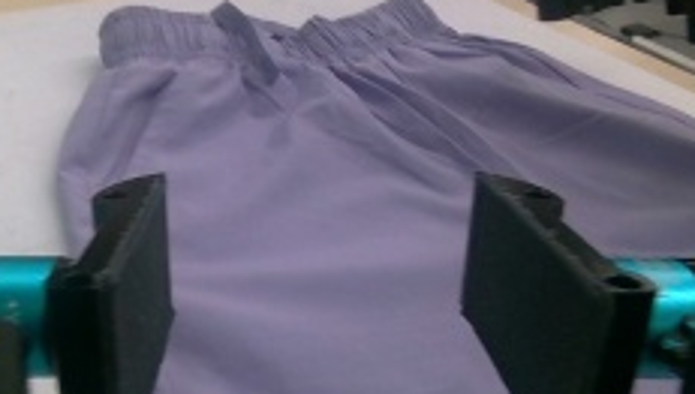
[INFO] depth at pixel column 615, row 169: 0.381 m.
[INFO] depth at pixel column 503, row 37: 0.528 m.
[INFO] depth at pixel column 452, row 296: 0.259 m.
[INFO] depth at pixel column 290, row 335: 0.220 m.
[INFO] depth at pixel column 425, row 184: 0.320 m.
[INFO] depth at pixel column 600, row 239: 0.320 m.
